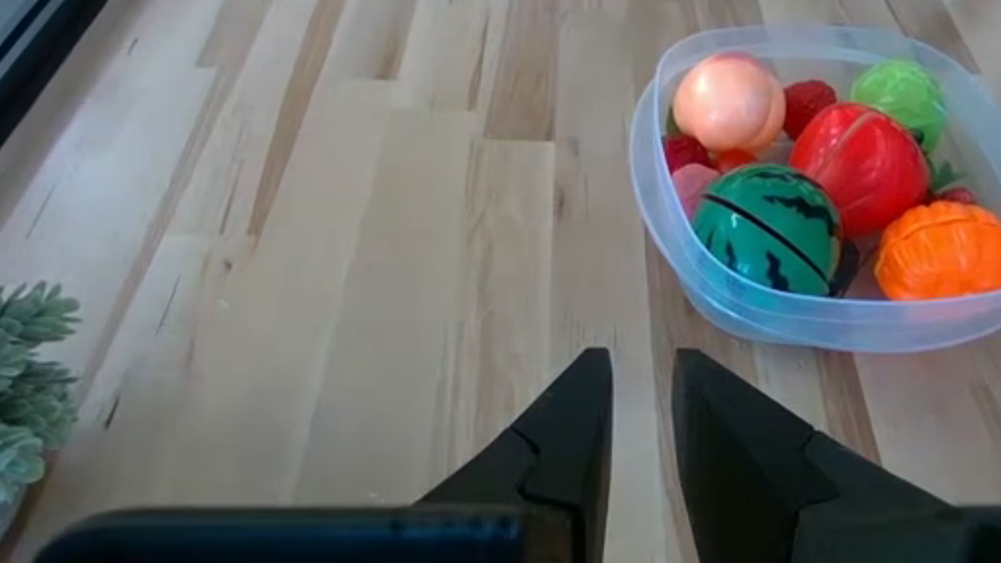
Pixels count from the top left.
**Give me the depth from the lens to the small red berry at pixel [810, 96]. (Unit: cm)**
About 31.4 cm.

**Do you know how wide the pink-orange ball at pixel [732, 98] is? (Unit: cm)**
About 4.9 cm.

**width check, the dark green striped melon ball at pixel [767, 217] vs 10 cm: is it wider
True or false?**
False.

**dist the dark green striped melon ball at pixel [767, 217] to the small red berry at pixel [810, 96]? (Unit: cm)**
About 10.8 cm.

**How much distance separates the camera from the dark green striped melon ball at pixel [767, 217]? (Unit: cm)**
About 24.0 cm.

